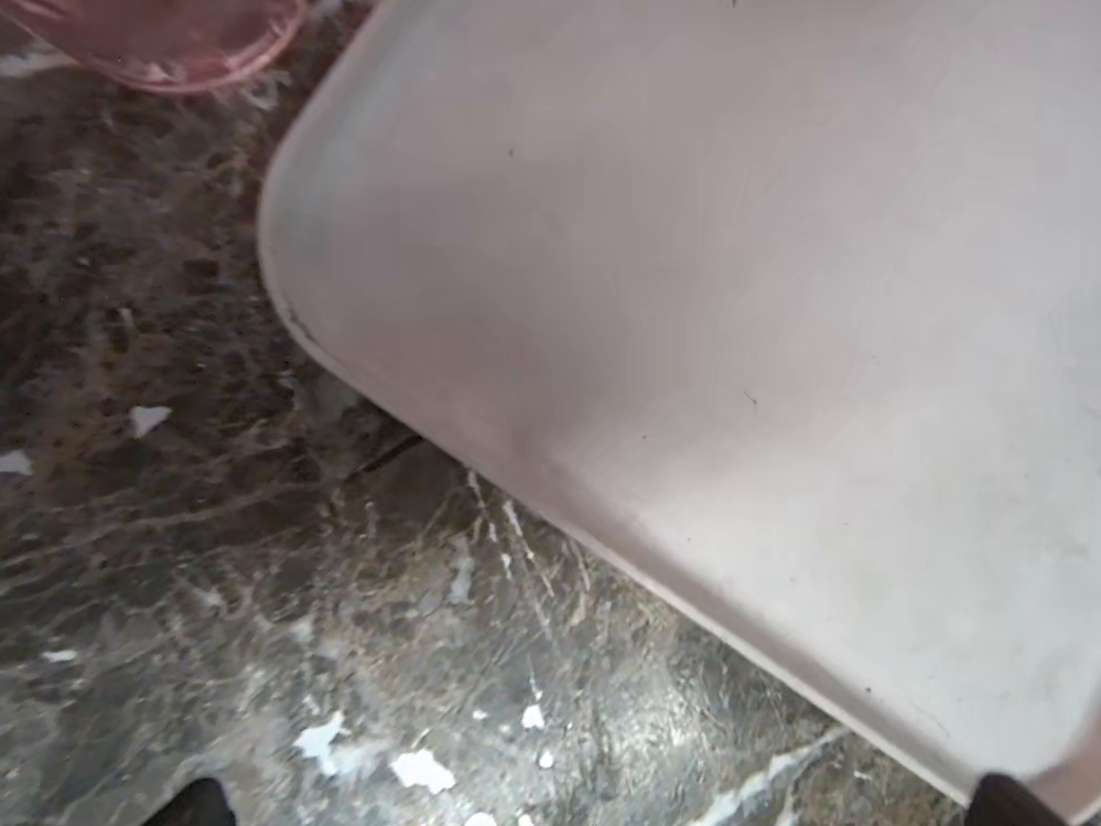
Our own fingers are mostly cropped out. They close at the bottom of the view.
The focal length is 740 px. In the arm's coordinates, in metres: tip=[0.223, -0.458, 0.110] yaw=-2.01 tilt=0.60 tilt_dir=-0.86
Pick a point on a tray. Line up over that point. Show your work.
Tray: at (843, 145)
Spot straight below the gripper: (497, 644)
Gap right in the picture ≈ 0.097 m
Gap up in the picture ≈ 0.123 m
Picture right, in the arm's axes = (cos(yaw), sin(yaw)) = (cos(-2.01), sin(-2.01)) = (-0.425, -0.905)
Picture up, in the arm's axes = (-sin(yaw), cos(yaw)) = (0.905, -0.425)
Move = gap right · picture right + gap up · picture up = 0.097 · (-0.425, -0.905) + 0.123 · (0.905, -0.425) = (0.070, -0.140) m
Target = tip + move = (0.223, -0.458) + (0.070, -0.140) = (0.293, -0.598) m
Length of the move = √(0.070² + (-0.140)²) = 0.157 m
Lined up before the move (within 0.02 m)? 0.157 ≥ 0.02, so no
